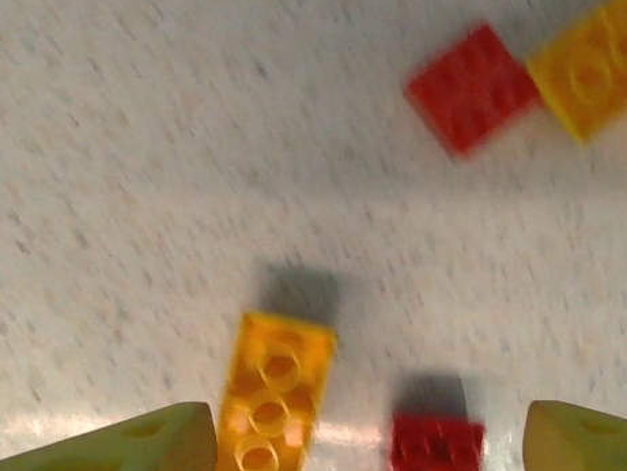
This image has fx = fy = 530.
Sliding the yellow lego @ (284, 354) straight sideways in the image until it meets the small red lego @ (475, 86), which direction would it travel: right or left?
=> Right
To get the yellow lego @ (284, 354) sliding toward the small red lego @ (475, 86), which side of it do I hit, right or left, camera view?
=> Left
